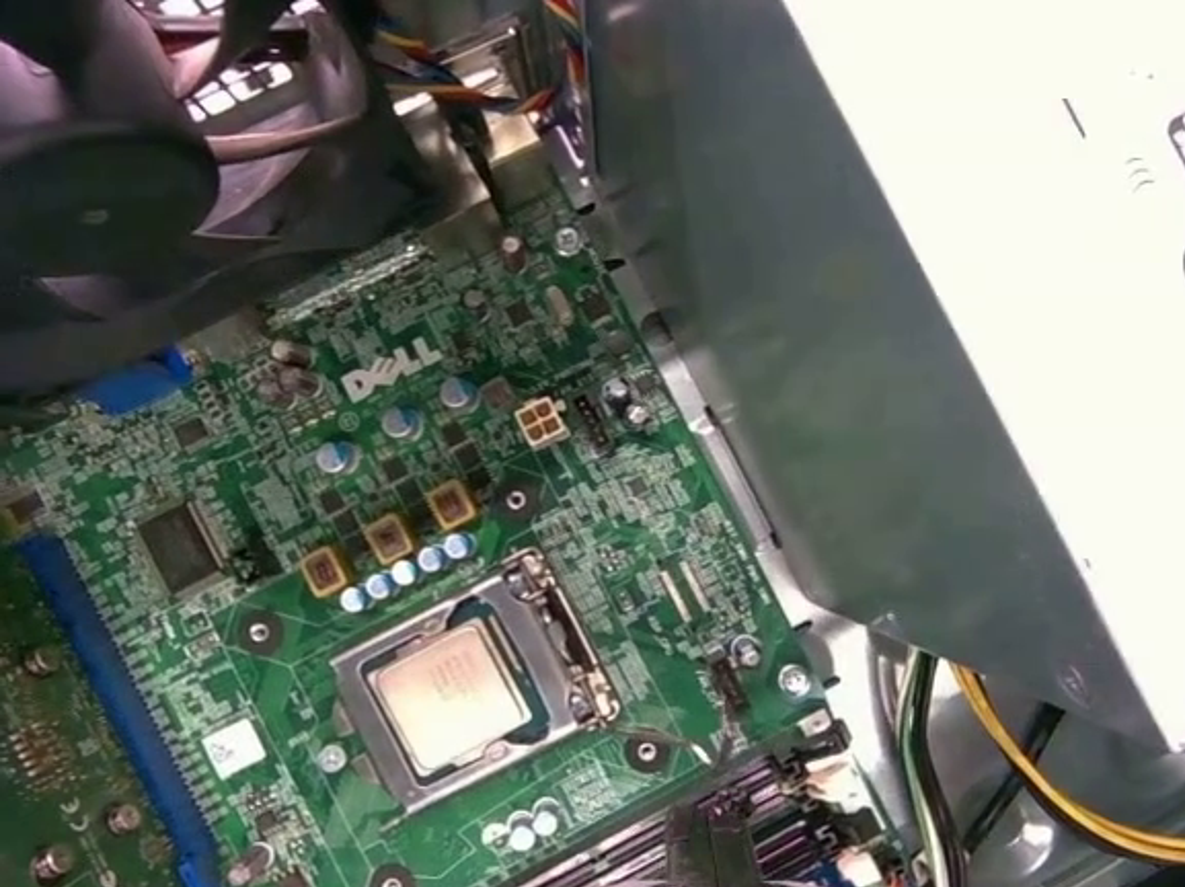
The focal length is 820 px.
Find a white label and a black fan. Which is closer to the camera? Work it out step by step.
White label: at (235, 748), depth ≈ 21.1 cm
Black fan: at (148, 224), depth ≈ 12.5 cm
Comparison: 12.5 < 21.1
Closer: black fan
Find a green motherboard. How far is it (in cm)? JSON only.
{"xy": [436, 614], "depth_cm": 20.8}
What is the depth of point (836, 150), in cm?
8.3
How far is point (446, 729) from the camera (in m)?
0.209
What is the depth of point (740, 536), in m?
0.220
